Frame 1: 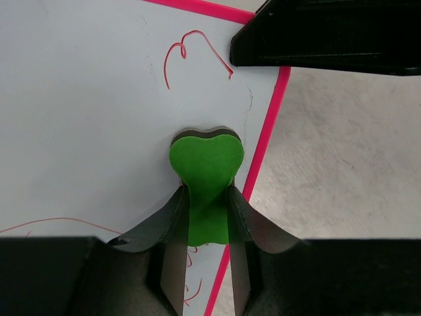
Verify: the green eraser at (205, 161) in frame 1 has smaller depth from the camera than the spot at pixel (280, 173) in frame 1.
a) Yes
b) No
a)
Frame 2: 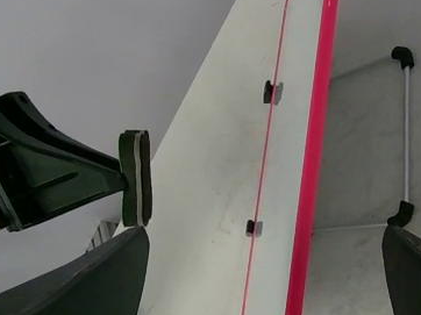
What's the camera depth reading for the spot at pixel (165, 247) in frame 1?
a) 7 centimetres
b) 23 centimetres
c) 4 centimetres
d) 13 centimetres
a)
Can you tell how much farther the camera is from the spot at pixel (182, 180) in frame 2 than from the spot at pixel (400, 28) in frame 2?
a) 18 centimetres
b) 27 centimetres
b)
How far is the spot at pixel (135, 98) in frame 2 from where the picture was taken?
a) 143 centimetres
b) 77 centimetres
b)
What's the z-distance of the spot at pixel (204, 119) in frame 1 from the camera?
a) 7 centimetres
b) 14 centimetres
b)
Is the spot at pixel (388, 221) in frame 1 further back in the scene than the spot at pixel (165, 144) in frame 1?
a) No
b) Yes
b)
